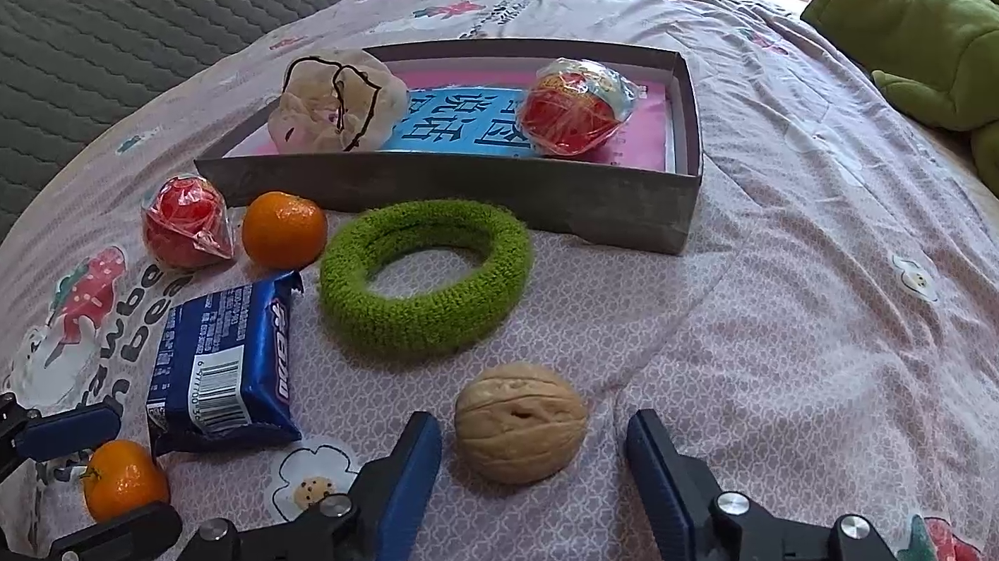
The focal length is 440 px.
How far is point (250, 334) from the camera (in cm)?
11.8
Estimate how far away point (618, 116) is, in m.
0.199
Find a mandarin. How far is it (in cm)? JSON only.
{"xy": [284, 228], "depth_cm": 15.6}
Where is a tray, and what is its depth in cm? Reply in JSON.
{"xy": [456, 186], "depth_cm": 17.8}
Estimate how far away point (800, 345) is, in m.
0.139
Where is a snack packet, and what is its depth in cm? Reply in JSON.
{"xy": [223, 363], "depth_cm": 11.1}
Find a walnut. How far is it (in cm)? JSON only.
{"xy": [521, 423], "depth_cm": 10.2}
